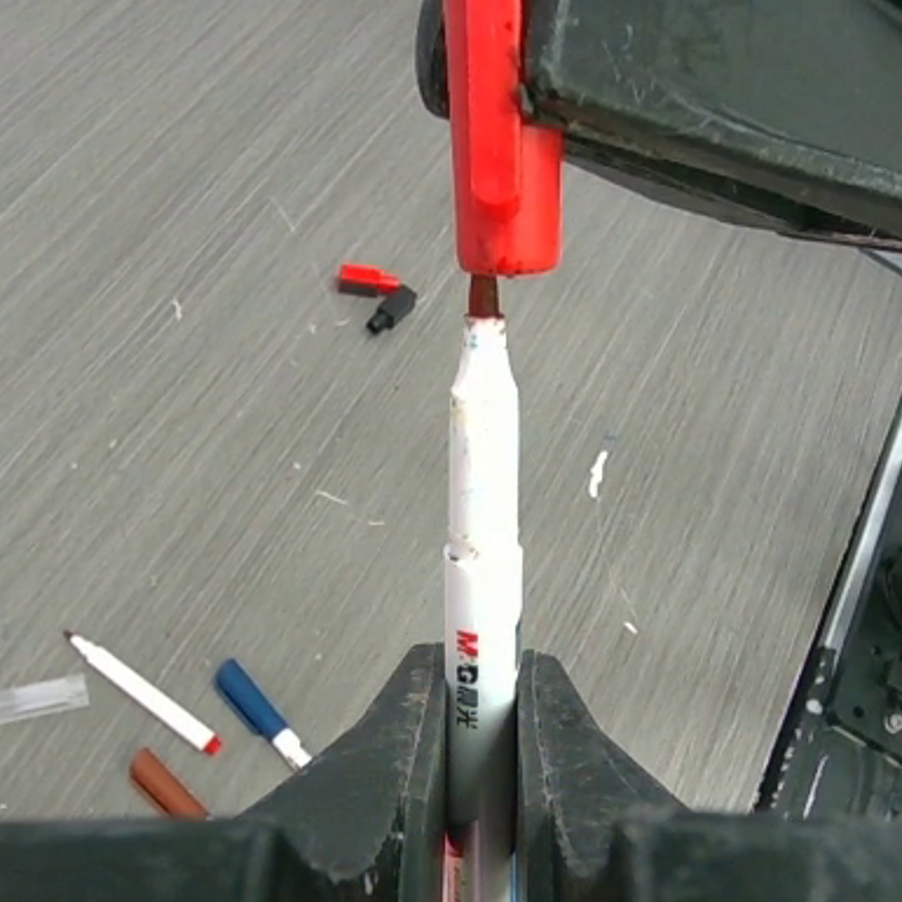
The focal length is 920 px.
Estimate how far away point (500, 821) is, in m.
0.13
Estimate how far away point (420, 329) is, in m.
0.53
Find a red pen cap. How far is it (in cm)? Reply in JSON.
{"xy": [502, 139], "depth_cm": 8.9}
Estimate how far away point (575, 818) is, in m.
0.08
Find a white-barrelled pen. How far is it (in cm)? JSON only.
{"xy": [481, 514], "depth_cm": 11.1}
